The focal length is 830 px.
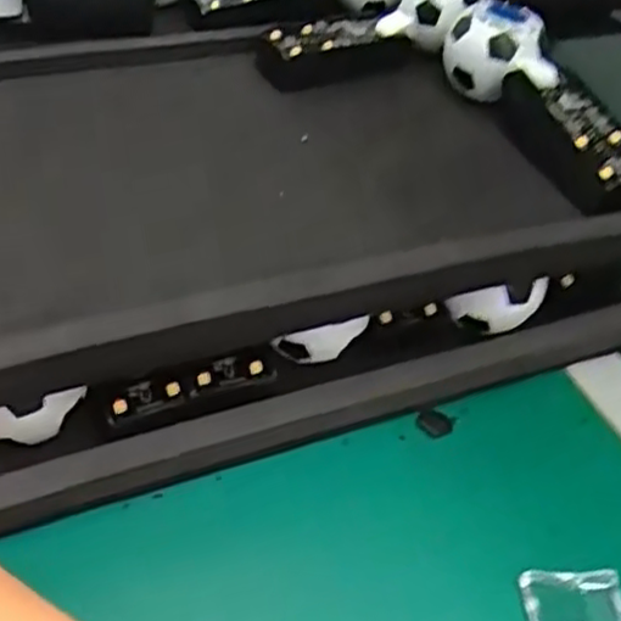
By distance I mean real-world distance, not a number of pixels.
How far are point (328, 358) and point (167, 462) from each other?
10.4cm

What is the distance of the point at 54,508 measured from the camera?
1.265 feet

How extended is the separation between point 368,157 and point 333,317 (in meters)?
0.140

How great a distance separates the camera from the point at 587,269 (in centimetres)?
50.3

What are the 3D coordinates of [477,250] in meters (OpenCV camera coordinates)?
(0.084, -0.030, 0.421)

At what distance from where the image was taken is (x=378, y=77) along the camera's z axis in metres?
0.567

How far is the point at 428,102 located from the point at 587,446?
23.6 cm

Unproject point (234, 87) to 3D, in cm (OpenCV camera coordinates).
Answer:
(-5.1, -15.0, 55.2)

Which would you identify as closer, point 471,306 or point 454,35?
point 471,306

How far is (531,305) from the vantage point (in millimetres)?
471

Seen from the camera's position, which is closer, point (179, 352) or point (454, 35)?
point (179, 352)

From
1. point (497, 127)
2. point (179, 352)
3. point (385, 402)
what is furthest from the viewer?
point (497, 127)

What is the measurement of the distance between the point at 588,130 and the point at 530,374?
146mm

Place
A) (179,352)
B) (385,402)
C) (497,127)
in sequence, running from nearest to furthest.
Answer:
(179,352) → (385,402) → (497,127)

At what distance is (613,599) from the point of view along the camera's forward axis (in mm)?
385

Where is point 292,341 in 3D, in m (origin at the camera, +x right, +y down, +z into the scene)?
(-0.009, 0.016, 0.432)

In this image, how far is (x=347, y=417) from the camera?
1.440 feet

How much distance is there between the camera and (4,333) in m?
0.352

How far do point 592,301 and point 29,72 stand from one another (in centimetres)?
38.4

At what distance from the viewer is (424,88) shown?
551 mm

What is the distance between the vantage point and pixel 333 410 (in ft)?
1.423

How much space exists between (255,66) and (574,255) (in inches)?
9.82

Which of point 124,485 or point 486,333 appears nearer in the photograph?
point 124,485
